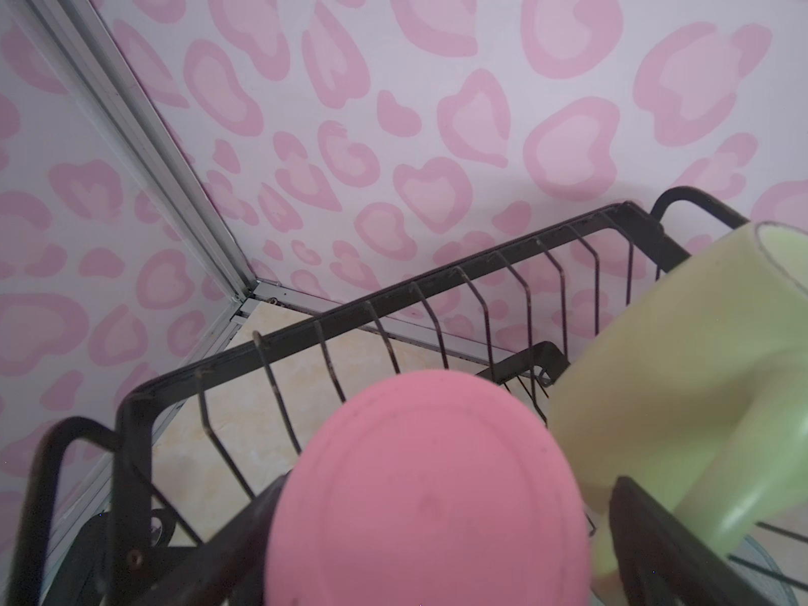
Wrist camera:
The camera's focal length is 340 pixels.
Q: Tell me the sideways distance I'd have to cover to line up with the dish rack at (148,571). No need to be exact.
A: 9 cm to the left
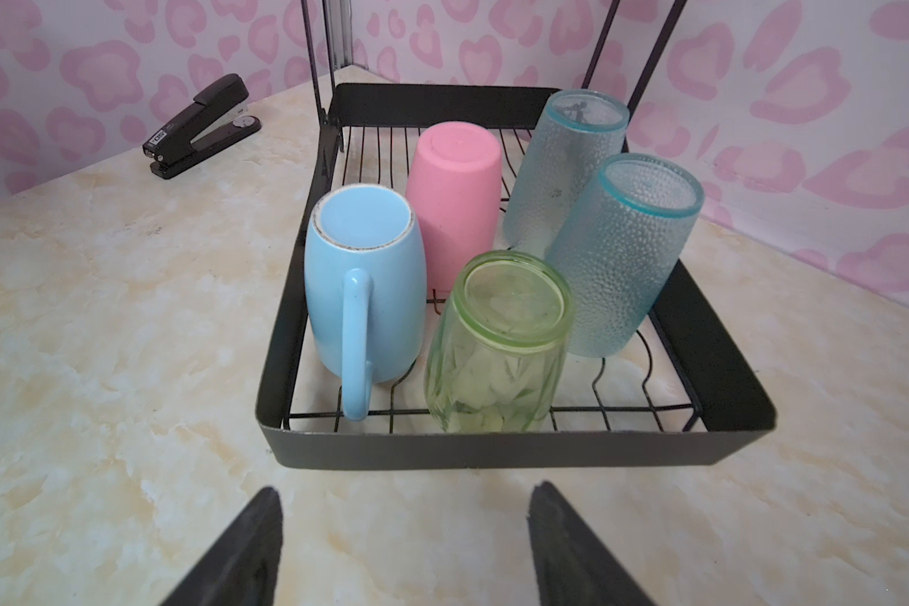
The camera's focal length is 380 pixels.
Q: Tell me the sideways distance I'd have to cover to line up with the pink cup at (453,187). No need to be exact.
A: 4 cm to the right
